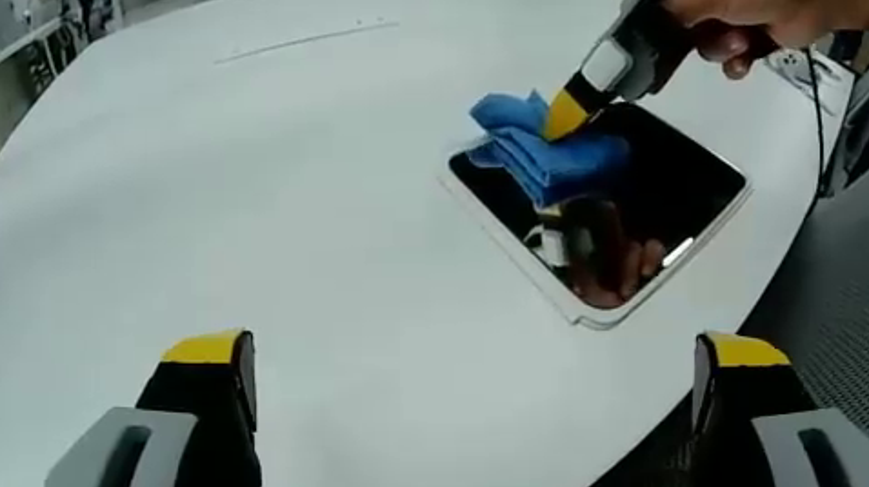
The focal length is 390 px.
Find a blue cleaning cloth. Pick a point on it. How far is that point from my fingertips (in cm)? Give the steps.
Where the fingertips would meet: at (463, 341), depth ≈ 12.4 cm
Blue cleaning cloth: at (557, 171), depth ≈ 26.1 cm
Ahead = object depth − fingertip depth = 26.1 − 12.4 = 13.7 cm
Right of the fingertips ≈ 6.2 cm
Down from the fingertips ≈ -6.5 cm
Total distance = √(ahead² + right² + down²) = √(13.7² + 6.2² + (-6.5)²) = 16.4 cm
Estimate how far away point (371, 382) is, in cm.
17.0
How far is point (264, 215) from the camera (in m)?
0.252
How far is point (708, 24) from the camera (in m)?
0.191
